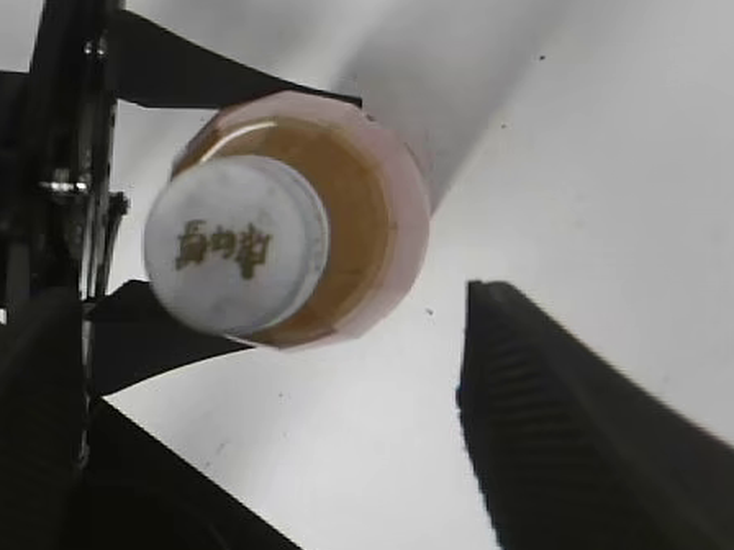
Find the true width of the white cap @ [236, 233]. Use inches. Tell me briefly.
The real-world width of the white cap @ [236, 233] is close to 1.3 inches.

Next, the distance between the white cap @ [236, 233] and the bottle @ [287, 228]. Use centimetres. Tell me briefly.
The 3D distance between the white cap @ [236, 233] and the bottle @ [287, 228] comes to 0.9 centimetres.

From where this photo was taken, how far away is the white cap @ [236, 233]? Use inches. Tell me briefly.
From where the picture was taken, the white cap @ [236, 233] is about 5.3 inches away.

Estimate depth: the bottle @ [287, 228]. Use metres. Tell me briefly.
The bottle @ [287, 228] lies at roughly 0.134 metres from the camera.

